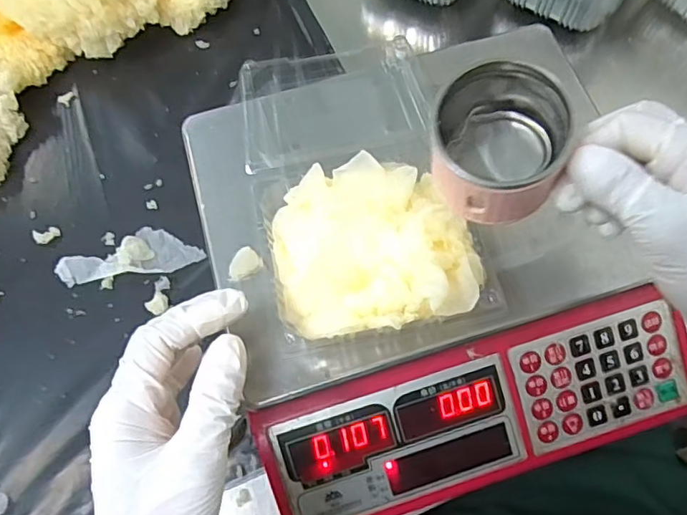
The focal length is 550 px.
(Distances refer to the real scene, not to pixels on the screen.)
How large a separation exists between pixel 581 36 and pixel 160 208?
458 millimetres

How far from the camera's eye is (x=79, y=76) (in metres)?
0.564

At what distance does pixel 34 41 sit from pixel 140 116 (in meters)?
0.125

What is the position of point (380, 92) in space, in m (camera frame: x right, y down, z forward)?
(0.027, -0.123, 0.403)

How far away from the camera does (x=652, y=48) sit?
21.90 inches

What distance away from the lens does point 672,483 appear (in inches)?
17.24

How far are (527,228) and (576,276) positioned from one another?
4.4 centimetres

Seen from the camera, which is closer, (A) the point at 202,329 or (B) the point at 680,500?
(A) the point at 202,329

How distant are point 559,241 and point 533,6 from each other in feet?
1.016

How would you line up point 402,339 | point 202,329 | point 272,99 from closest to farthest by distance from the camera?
point 202,329
point 402,339
point 272,99

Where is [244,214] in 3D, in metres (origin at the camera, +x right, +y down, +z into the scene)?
(-0.066, -0.029, 0.371)

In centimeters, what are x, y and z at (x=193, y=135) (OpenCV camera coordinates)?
(-10.8, -8.9, 39.9)

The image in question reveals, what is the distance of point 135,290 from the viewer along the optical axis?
1.546 feet

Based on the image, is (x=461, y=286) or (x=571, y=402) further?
(x=571, y=402)

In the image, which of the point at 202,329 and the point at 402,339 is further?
the point at 402,339

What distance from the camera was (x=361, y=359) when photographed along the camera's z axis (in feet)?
1.101

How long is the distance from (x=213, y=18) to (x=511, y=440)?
49.7 centimetres

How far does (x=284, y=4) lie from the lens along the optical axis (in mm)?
584

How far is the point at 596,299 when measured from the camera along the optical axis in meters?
0.356

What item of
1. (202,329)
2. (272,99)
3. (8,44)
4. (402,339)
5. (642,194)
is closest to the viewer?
(642,194)

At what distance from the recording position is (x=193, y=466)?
235 mm

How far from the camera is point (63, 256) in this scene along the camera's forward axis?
485mm

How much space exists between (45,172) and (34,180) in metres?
0.012
